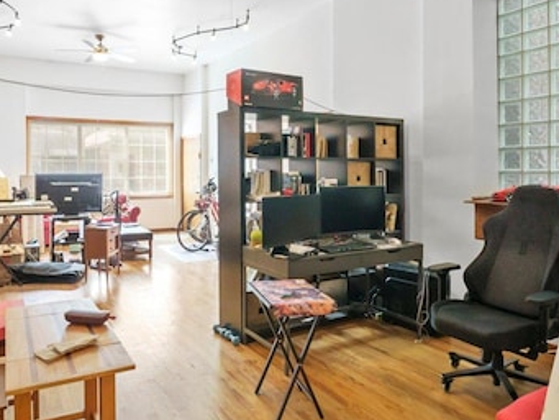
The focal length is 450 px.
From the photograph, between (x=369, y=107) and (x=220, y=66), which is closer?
(x=369, y=107)

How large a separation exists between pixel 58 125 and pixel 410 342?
7.11 metres

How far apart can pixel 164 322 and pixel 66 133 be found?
5593 millimetres

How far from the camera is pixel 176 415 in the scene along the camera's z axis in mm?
2492

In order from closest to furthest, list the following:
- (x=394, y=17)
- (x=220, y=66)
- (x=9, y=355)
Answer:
(x=9, y=355), (x=394, y=17), (x=220, y=66)

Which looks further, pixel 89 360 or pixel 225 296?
pixel 225 296

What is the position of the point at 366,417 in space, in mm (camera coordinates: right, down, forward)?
(443, 1095, 2571)

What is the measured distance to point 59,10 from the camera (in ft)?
16.7

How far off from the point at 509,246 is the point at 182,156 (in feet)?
23.1

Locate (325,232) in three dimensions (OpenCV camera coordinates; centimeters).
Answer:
(34, 16, 365)

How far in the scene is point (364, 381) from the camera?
298cm

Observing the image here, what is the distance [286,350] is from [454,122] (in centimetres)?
237

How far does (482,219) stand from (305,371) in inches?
68.1

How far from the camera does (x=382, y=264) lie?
3.82m

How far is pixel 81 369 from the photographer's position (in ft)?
5.28

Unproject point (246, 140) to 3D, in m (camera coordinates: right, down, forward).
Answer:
(-0.28, -0.57, 3.56)

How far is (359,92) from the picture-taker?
4836 millimetres

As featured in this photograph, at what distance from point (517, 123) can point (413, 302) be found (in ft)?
5.49

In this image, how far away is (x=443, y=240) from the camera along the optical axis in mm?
4138

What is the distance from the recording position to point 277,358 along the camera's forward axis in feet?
10.7

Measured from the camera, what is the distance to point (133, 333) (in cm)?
362

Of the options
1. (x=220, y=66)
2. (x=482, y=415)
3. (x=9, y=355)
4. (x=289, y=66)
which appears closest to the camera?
(x=9, y=355)
